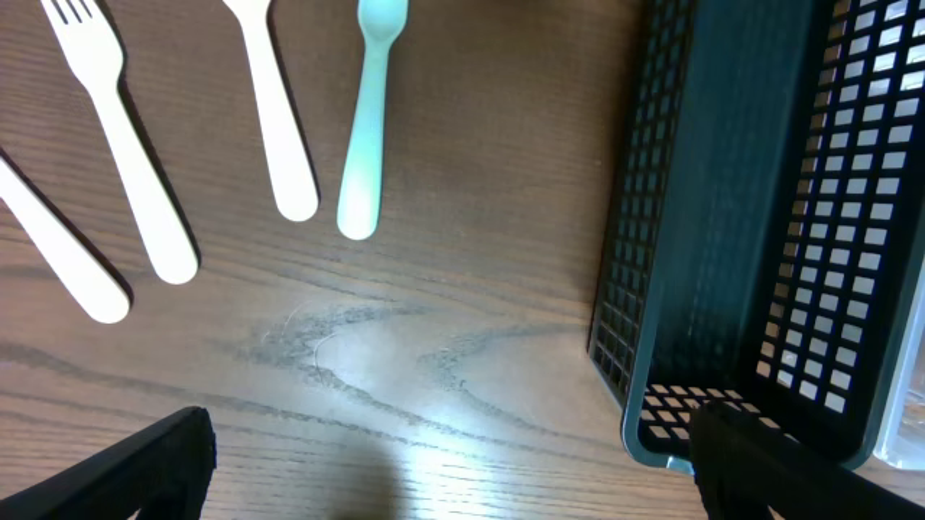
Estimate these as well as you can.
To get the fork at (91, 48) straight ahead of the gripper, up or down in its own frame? To aim directly at the fork at (91, 48), the end effector must shift, in its own frame, up.
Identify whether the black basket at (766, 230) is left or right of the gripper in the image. Right, no doubt.
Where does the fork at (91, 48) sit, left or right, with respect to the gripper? The answer is left.
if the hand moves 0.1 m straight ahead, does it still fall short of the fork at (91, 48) yes
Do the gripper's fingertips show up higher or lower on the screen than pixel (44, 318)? In the photo, the gripper's fingertips appear lower than pixel (44, 318).
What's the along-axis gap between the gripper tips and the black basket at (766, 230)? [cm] About 19.7 cm, forward only.
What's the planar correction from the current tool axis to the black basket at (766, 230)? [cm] It's 18.6 cm right and 3.8 cm down in the gripper's frame.
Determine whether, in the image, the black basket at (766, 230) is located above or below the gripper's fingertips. The black basket at (766, 230) appears above the gripper's fingertips in the image.
